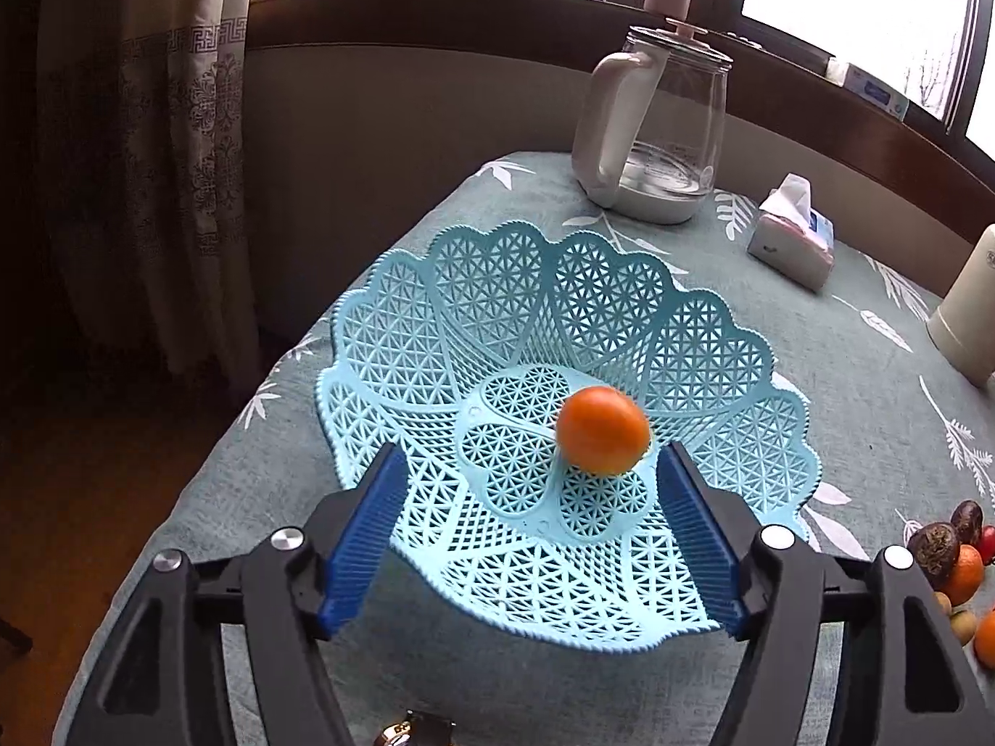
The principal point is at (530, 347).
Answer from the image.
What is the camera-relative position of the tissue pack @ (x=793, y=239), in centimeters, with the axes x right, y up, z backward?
(26.6, 9.8, -38.5)
